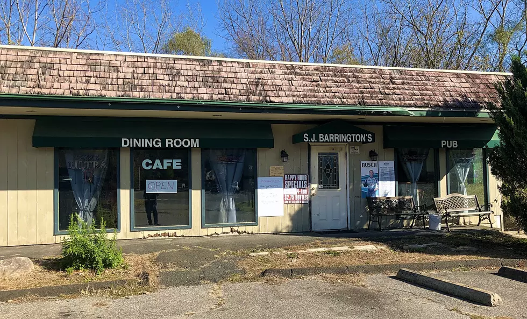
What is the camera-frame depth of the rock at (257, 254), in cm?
798.8
